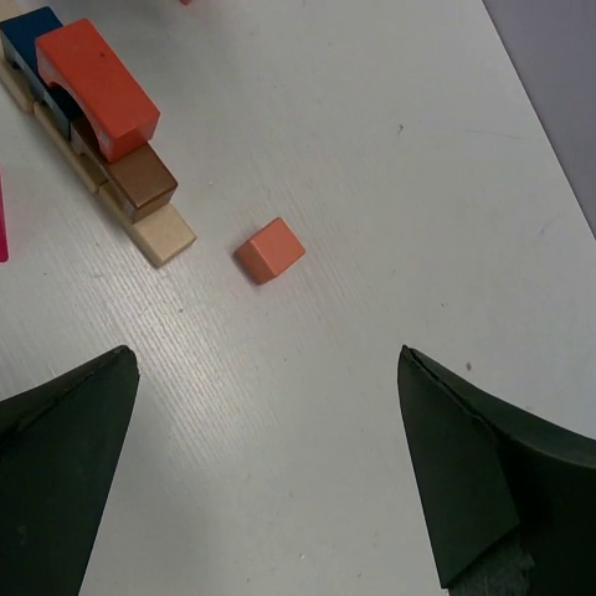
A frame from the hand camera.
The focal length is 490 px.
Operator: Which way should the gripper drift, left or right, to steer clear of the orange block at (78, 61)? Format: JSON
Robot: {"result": "right"}
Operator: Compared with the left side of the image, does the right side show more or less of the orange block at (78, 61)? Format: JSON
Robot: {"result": "less"}
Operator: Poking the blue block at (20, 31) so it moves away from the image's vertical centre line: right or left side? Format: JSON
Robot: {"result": "right"}
